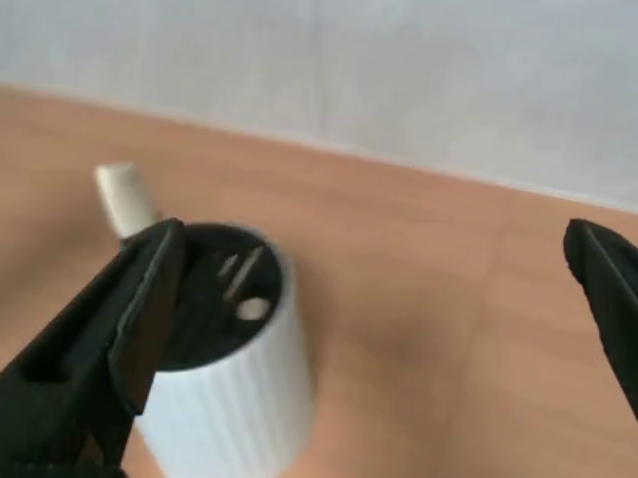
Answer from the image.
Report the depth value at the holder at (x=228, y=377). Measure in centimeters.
approx. 35.0 cm

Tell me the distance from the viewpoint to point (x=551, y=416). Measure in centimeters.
approx. 50.4 cm

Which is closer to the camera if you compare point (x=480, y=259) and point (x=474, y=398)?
point (x=474, y=398)

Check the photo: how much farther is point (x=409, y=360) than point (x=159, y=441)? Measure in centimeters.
approx. 16.5 cm

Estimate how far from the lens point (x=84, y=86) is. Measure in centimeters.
approx. 100.0 cm

